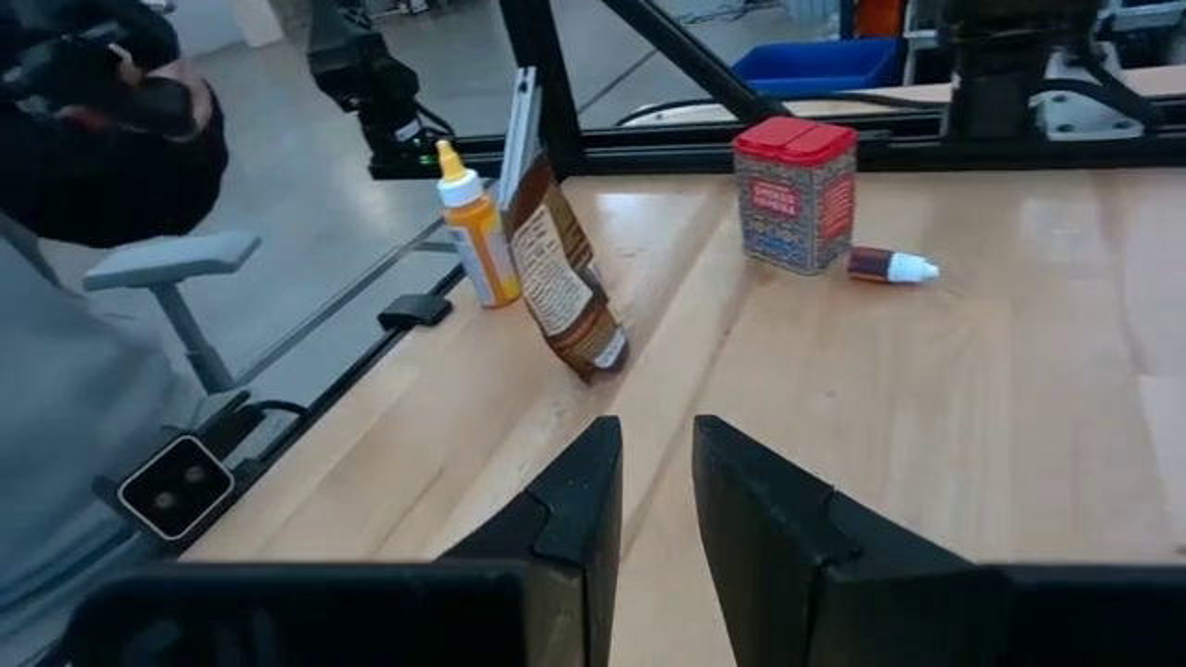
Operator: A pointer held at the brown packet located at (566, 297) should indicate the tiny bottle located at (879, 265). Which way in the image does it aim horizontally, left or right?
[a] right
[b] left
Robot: [a]
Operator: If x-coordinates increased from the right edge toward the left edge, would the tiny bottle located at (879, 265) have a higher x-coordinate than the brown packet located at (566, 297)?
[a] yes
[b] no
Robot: [b]
